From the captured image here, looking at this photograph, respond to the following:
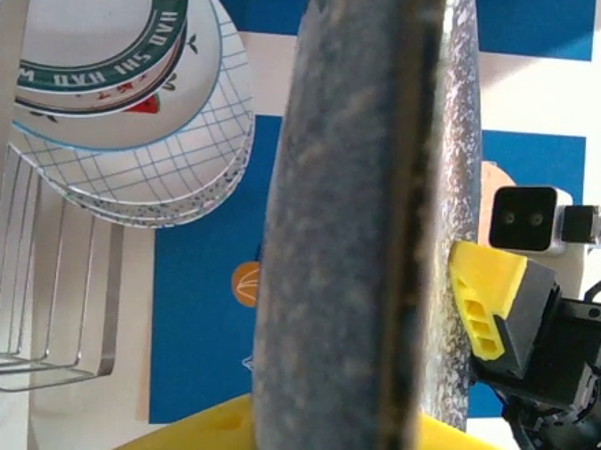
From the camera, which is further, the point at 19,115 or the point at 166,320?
the point at 166,320

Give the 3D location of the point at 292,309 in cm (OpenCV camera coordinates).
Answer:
(-0.1, 1.0, 6.1)

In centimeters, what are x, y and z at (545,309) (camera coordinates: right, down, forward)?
(13.2, 4.6, 29.1)

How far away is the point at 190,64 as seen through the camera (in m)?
0.443

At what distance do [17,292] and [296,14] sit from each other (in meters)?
0.492

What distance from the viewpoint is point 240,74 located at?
530 millimetres

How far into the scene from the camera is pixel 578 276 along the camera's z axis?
322mm

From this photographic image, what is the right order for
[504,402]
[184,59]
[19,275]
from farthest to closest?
[19,275], [184,59], [504,402]

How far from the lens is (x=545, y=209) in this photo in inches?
12.97

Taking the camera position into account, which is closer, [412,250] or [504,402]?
[412,250]

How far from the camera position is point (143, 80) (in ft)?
1.169

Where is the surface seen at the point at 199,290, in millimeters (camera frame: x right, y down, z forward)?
(-135, 87, 716)

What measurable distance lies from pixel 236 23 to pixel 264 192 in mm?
228

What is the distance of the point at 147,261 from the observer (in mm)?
705

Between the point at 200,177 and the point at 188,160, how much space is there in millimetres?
19

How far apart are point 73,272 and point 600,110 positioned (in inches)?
30.85

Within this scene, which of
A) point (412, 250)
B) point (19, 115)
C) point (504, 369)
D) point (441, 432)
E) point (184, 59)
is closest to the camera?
point (412, 250)

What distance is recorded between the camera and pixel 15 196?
549mm

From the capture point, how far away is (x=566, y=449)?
337mm

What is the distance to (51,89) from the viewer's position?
0.324 metres

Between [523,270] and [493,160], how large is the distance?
560 millimetres

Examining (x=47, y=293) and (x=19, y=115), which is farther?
(x=47, y=293)
